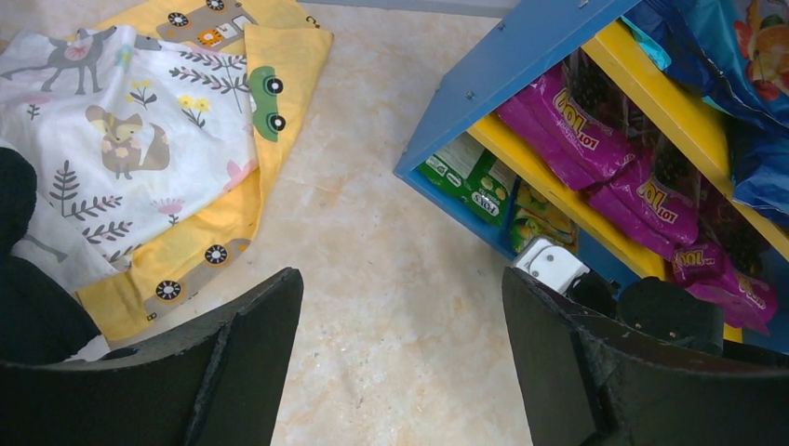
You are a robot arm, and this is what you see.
Q: I need to line up with the purple candy bag at (516, 113). How far sideways?
A: Roughly 11 centimetres to the right.
Q: In the direction the gripper is pointing, how far off is the purple candy bag at (516, 113)?
A: About 24 centimetres along the axis.
